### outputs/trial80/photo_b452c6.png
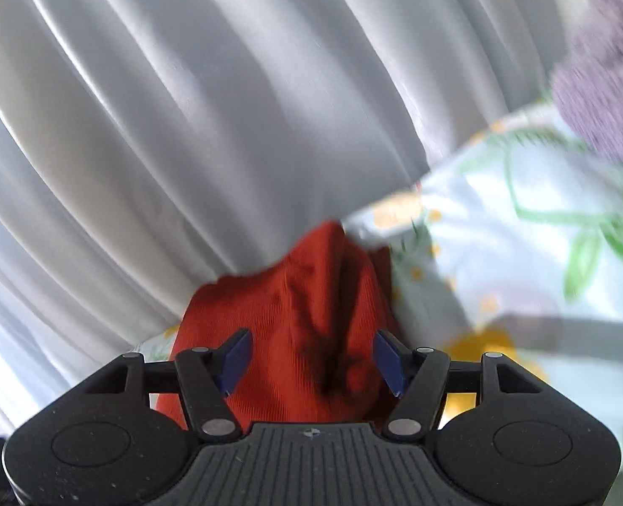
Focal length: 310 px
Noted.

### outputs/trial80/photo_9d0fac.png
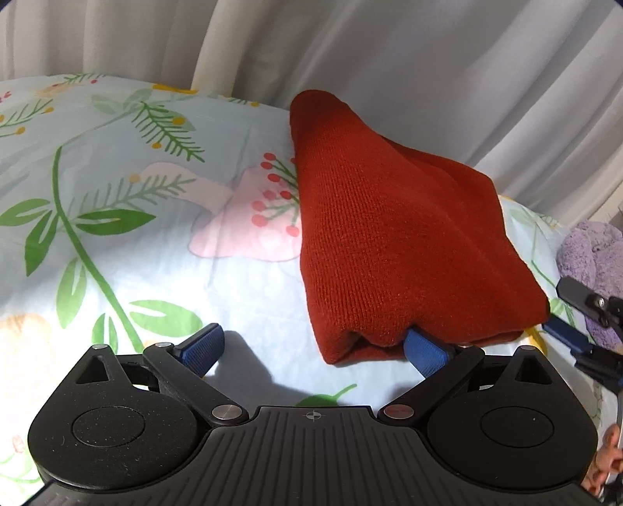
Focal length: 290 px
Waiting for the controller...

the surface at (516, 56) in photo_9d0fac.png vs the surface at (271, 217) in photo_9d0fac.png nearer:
surface at (271, 217) in photo_9d0fac.png
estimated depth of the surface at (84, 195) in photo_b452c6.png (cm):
35.4
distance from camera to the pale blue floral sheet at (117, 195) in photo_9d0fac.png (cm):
16.9
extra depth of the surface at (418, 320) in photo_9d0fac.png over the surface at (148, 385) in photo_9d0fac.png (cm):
5.4
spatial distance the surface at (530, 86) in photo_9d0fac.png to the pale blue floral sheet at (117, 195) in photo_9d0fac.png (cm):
53.5
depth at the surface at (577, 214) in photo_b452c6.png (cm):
15.7
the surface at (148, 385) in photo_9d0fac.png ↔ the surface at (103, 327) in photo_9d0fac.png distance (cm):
6.4
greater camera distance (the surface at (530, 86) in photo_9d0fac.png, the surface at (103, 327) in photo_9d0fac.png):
surface at (530, 86) in photo_9d0fac.png
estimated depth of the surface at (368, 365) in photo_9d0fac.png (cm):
16.1
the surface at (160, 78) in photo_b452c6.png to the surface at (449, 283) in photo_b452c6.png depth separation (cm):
9.3
